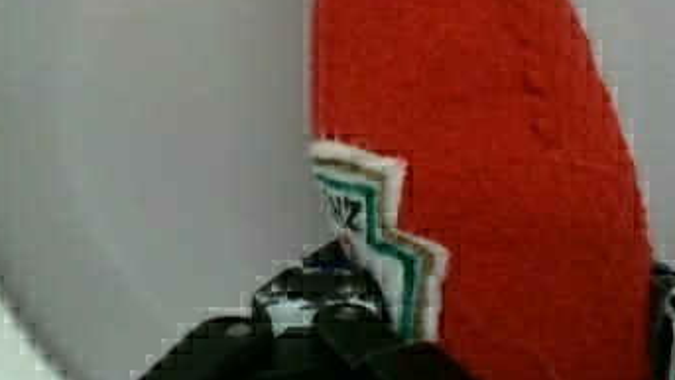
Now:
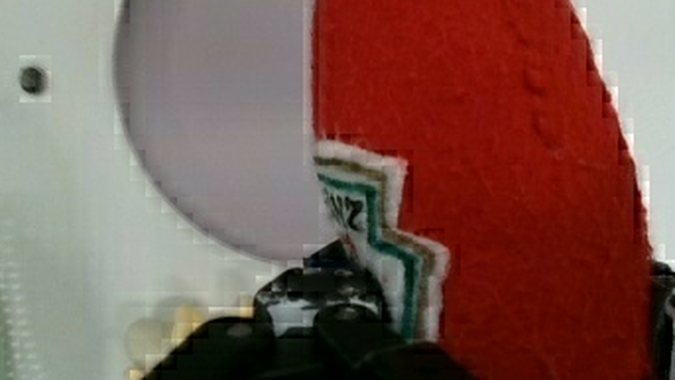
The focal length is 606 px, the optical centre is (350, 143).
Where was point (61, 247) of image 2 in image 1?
out of view
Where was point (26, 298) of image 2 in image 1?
out of view
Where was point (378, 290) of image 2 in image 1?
on the gripper
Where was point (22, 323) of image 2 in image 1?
out of view
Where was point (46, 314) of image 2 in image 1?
out of view
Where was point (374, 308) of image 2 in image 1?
on the gripper
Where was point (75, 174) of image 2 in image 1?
out of view
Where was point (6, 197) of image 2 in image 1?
out of view
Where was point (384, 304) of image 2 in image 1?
on the gripper
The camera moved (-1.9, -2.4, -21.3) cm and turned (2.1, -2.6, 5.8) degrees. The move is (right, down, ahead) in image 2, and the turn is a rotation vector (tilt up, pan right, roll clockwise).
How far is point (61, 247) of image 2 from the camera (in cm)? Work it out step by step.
In image 1: out of view, so can't triangulate
Estimated depth ≈ 41.5 cm
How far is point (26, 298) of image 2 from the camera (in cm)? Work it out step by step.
In image 1: out of view, so can't triangulate
Estimated depth ≈ 41.9 cm
